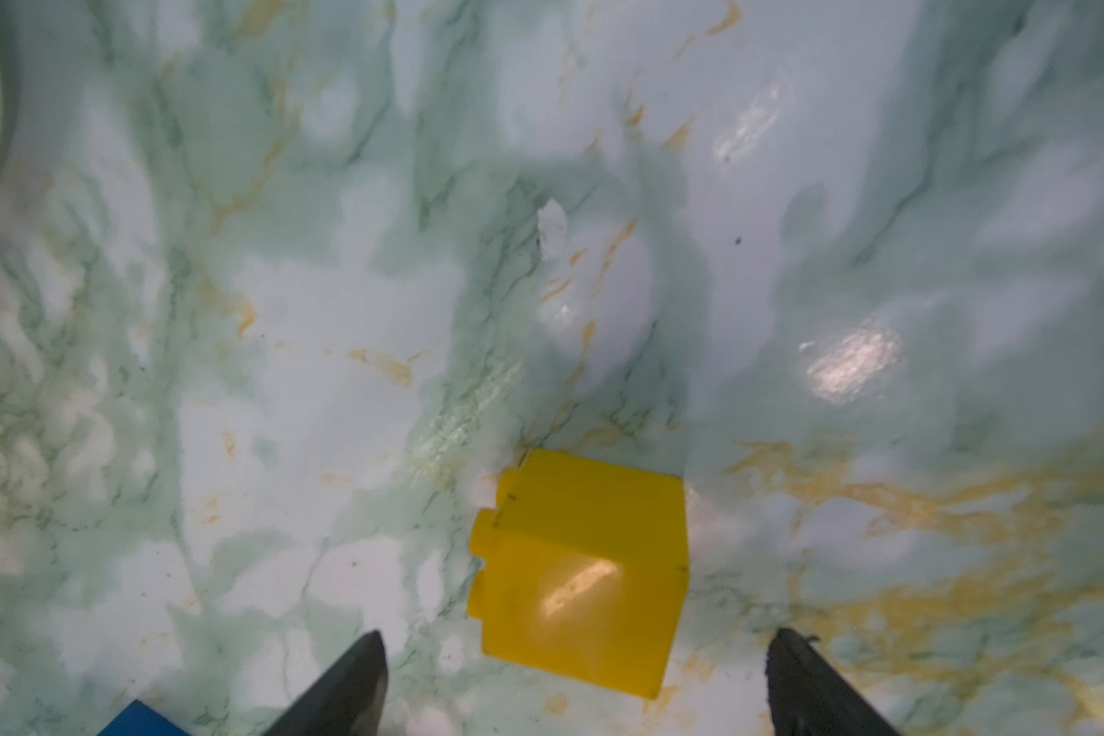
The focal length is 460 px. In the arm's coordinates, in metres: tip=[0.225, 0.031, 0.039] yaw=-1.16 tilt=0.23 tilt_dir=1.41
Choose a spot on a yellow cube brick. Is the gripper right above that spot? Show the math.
Yellow cube brick: pixel (581, 584)
Going straight down, the gripper lands at: (568, 658)
Error right in the image ≈ 0.003 m
Error up in the image ≈ 0.018 m
Image right, in the arm's axes = (cos(yaw), sin(yaw)) = (cos(-1.16), sin(-1.16)) = (0.399, -0.917)
Image up, in the arm's axes = (-sin(yaw), cos(yaw)) = (0.917, 0.399)
Move = error right × image right + error up × image up = 0.003 × (0.399, -0.917) + 0.018 × (0.917, 0.399) = (0.018, 0.004) m
Target = tip + move = (0.225, 0.031) + (0.018, 0.004) = (0.243, 0.035) m
Length of the move = √(0.018² + 0.004²) = 0.018 m
Lined up (within 0.02 m)? 0.018 < 0.02, so yes
